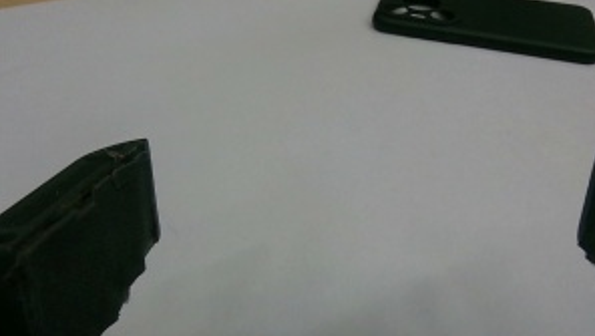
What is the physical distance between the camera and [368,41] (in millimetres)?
310

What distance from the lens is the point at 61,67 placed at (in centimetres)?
29.7

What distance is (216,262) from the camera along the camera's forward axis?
18.9cm

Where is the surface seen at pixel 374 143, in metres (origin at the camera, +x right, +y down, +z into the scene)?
(0.042, -0.013, 0.236)

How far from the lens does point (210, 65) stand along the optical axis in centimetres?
29.4

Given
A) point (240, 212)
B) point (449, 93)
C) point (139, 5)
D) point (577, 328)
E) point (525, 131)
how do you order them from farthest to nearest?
point (139, 5)
point (449, 93)
point (525, 131)
point (240, 212)
point (577, 328)

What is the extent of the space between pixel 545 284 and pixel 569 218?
0.04 m

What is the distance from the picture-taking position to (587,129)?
239 millimetres

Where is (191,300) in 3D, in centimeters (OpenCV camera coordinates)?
(-4.1, 5.2, 17.8)

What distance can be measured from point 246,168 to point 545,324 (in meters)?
0.15

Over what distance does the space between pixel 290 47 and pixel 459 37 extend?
0.398 ft

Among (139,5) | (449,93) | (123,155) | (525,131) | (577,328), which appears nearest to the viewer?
(123,155)

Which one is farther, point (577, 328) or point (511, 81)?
point (511, 81)

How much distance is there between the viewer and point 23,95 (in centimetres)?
27.5

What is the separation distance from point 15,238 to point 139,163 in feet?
0.09

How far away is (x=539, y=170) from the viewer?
21.8 centimetres

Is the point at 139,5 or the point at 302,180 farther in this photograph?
the point at 139,5

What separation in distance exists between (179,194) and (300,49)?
0.14 meters

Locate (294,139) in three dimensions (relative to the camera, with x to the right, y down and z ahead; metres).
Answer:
(-0.001, -0.016, 0.240)

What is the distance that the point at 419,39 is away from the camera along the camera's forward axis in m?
0.31

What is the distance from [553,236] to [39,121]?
277 millimetres

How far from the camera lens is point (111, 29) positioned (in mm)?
332

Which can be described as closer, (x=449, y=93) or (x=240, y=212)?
(x=240, y=212)
